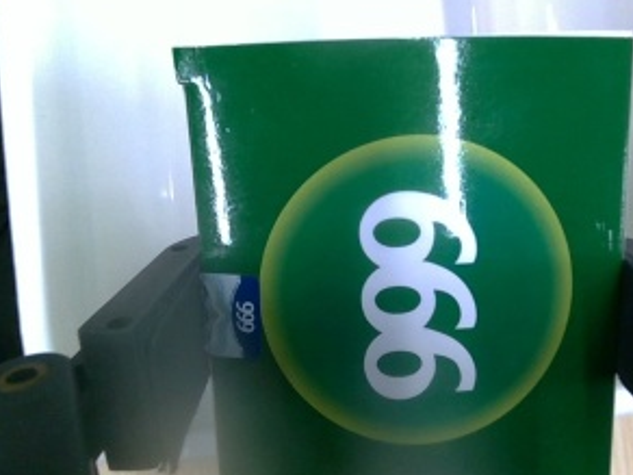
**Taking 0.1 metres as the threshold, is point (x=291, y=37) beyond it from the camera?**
Yes

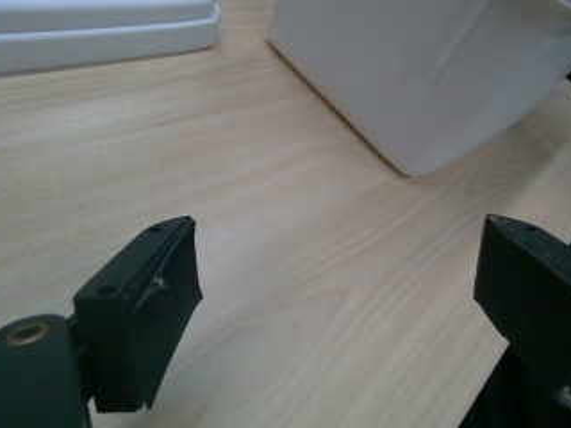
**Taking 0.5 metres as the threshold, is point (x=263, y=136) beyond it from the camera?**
No

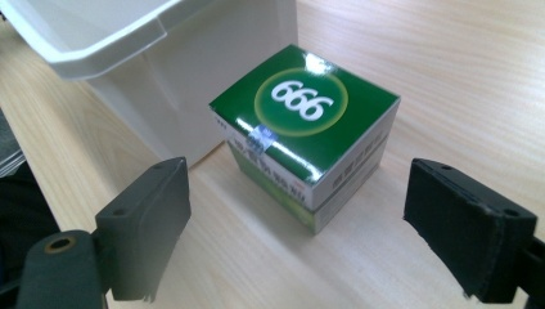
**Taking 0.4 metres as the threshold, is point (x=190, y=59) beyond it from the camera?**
No

